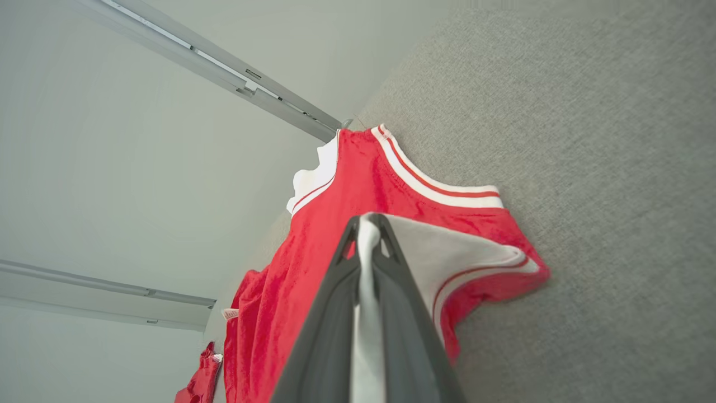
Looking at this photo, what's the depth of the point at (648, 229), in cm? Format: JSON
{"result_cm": 11.8}
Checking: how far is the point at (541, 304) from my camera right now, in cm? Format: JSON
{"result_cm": 14.1}
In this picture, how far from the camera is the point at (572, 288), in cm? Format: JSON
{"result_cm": 13.3}
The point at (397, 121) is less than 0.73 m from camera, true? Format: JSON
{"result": true}
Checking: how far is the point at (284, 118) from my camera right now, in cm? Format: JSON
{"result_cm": 72.7}
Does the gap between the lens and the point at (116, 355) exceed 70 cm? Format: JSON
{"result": true}
